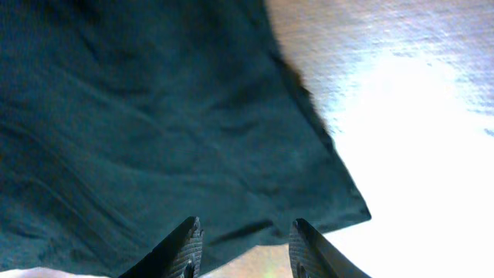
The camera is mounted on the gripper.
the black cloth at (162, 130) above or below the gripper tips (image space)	above
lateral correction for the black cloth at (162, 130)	left
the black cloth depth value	17 cm
